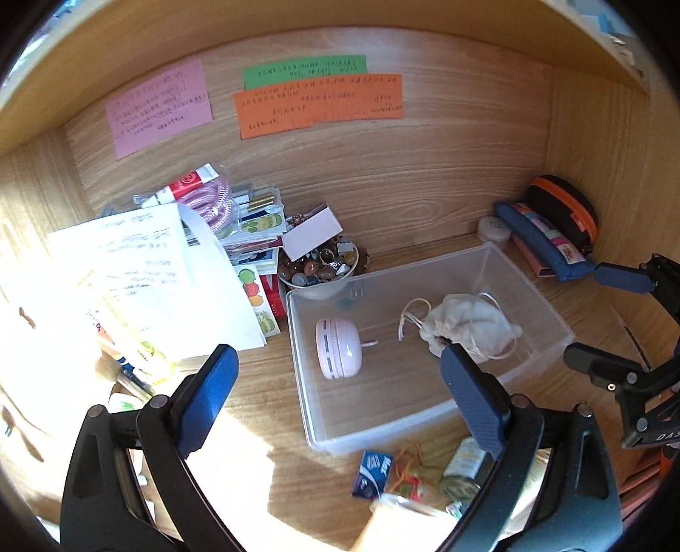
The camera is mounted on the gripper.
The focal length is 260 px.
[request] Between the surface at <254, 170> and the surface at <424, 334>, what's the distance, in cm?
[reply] 28 centimetres
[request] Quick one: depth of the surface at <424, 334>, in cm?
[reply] Close to 25 centimetres.
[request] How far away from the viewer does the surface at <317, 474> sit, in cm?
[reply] Somewhere near 19 centimetres.
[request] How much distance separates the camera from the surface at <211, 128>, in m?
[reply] It's 0.25 metres away.
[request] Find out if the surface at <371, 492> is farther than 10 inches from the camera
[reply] no
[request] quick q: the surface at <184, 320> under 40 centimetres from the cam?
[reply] yes
